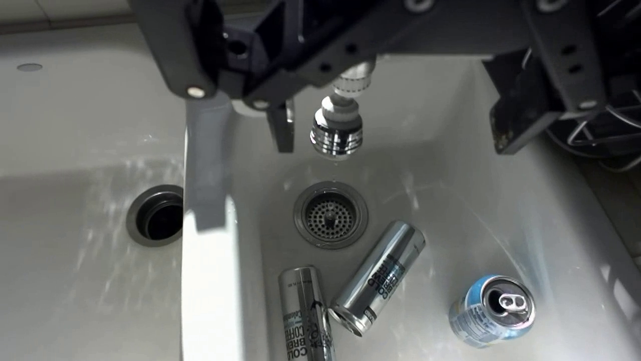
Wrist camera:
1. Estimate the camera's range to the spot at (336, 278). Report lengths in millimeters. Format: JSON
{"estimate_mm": 410}
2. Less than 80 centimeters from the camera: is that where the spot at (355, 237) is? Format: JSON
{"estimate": true}
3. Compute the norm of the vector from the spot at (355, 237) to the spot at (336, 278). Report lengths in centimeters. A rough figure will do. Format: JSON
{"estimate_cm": 5}
